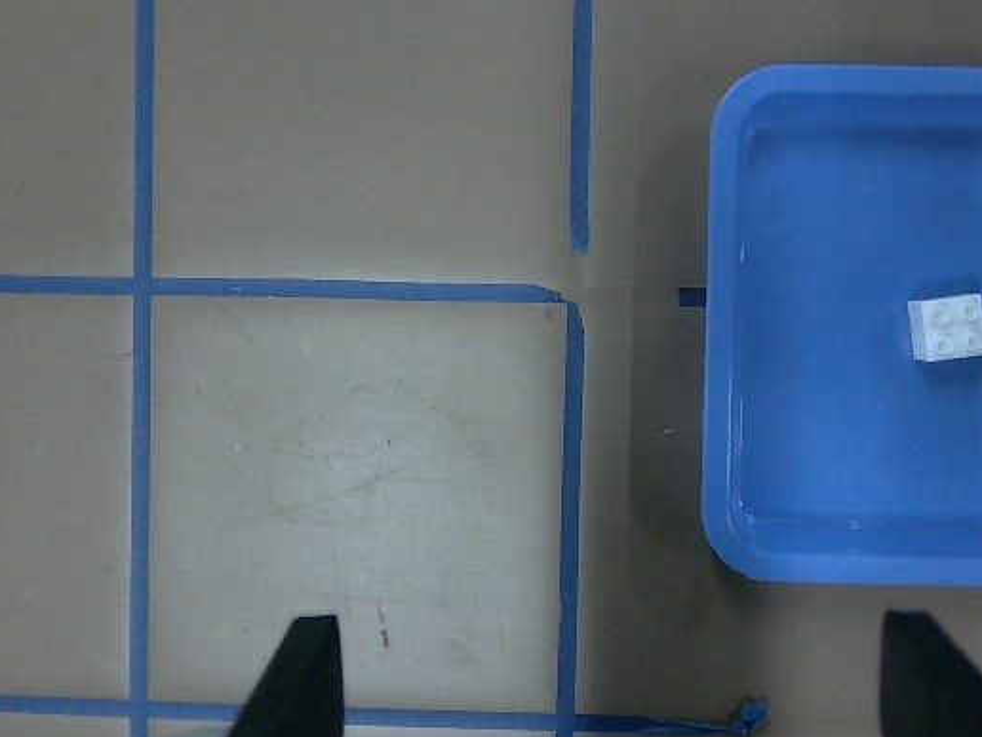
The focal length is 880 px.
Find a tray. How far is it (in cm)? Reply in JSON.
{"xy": [874, 189], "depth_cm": 47.9}
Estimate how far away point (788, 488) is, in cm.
48.6
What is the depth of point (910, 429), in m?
0.483
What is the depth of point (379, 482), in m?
0.493
